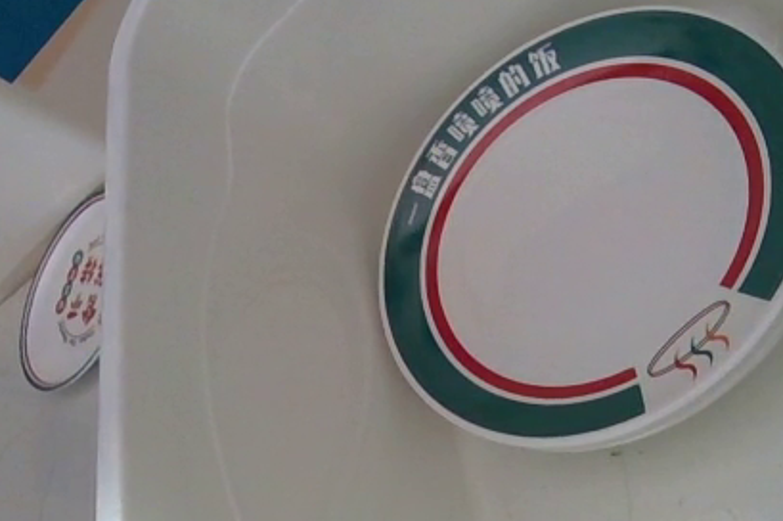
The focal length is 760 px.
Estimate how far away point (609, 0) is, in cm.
32.7
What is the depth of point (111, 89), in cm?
28.9
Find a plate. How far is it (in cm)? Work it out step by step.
Pixel: (609, 225)
Edges: (433, 405), (778, 60)
Apparent size = √((778 - 433)² + (405 - 60)²) = 488 px
Actual size ≈ 17.4 cm
Distance = focal length · actual size / apparent size = 760 · 17.4 / 488 = 27.1 cm
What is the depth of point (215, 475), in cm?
23.2
